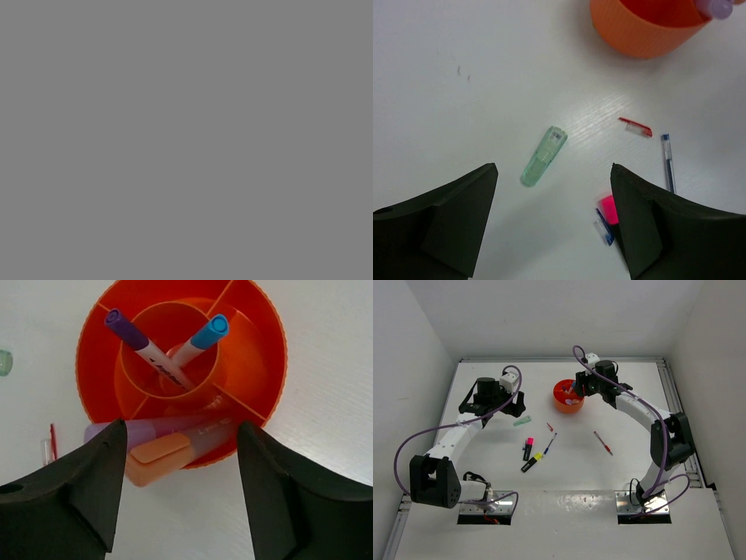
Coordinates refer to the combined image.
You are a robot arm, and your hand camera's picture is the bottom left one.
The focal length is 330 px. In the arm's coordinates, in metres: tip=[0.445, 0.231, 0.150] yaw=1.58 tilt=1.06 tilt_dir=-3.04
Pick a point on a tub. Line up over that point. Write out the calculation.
Tub: pixel (275, 354)
Going straight down, the gripper lands at: (202, 433)
Error right in the image ≈ 0.055 m
Error up in the image ≈ 0.059 m
Image right, in the arm's axes = (cos(yaw), sin(yaw)) = (cos(1.58), sin(1.58)) = (-0.009, 1.000)
Image up, in the arm's axes = (-sin(yaw), cos(yaw)) = (-1.000, -0.009)
Move = error right × image right + error up × image up = 0.055 × (-0.009, 1.000) + 0.059 × (-1.000, -0.009) = (-0.059, 0.054) m
New position = tip + move = (0.445, 0.231) + (-0.059, 0.054) = (0.386, 0.285) m
Length of the move = √((-0.059)² + 0.054²) = 0.080 m
Lined up already (within 0.02 m)? 0.080 ≥ 0.02, so no
